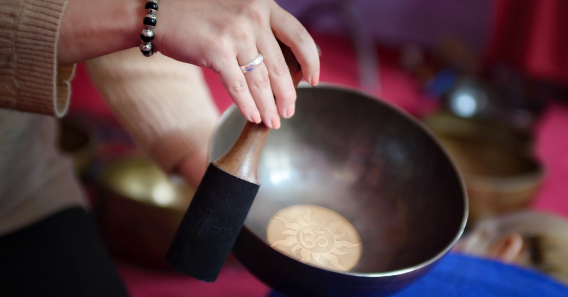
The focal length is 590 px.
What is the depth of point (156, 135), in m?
0.602
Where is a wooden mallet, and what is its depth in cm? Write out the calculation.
Pixel: (222, 201)
Opposite edges: (188, 274), (293, 56)
Apparent size = sqrt((293 - 188)**2 + (274 - 56)**2) = 242 px
Real size ~ 17.6 cm
Depth = focal length * real size / apparent size = 590 * 17.6 / 242 = 42.9 cm
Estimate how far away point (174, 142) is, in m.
0.596
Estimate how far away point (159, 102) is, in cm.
60.8
